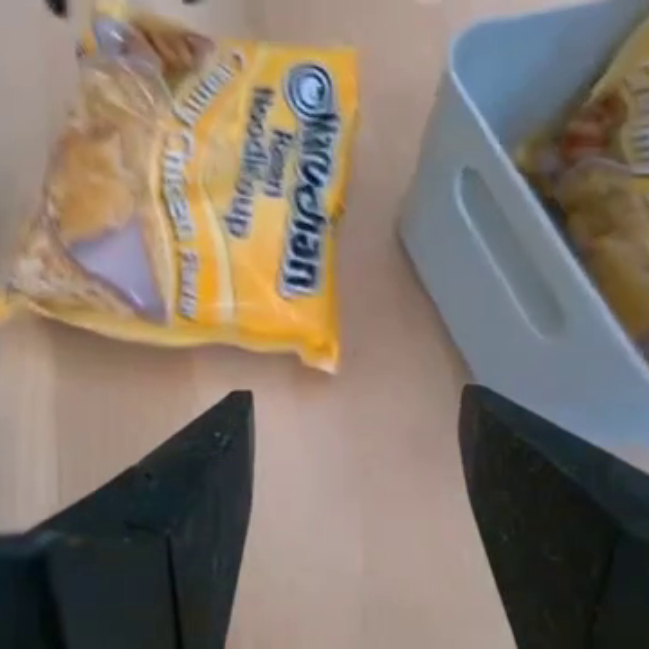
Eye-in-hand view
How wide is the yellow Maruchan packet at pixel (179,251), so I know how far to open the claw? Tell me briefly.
Width-wise, the yellow Maruchan packet at pixel (179,251) comes in at 10.2 centimetres.
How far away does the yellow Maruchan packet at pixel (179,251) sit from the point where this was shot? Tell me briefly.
In camera coordinates, the yellow Maruchan packet at pixel (179,251) has a depth of 19.4 centimetres.
